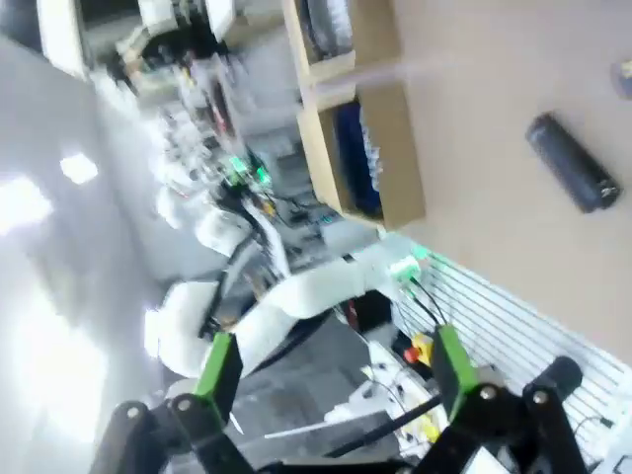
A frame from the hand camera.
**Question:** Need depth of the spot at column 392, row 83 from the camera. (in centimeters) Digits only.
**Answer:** 52.6

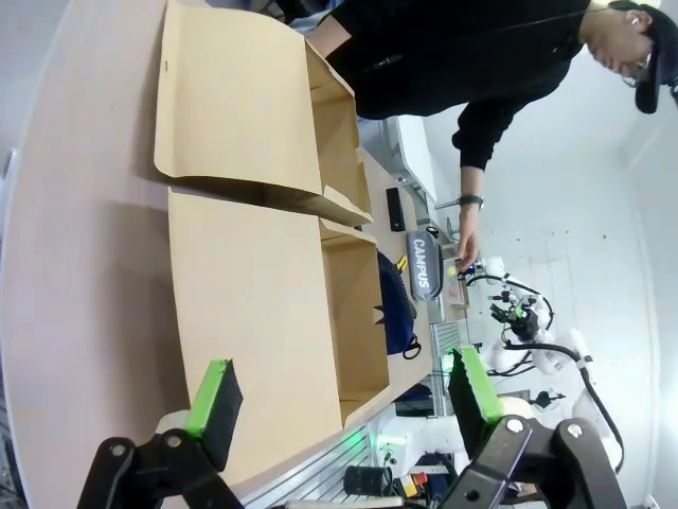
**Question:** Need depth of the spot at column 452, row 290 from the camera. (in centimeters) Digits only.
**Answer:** 233.3

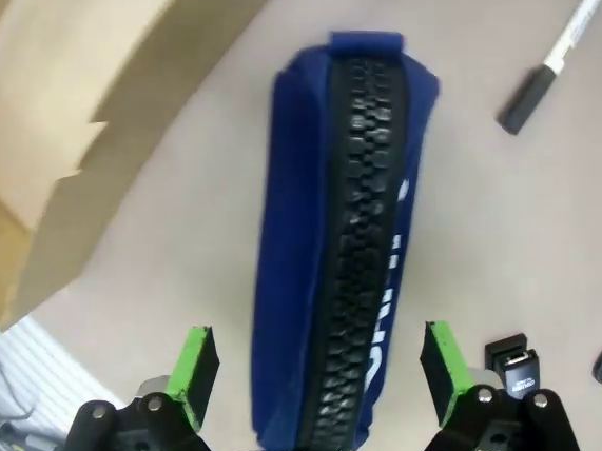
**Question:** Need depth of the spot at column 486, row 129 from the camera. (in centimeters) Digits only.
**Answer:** 20.0

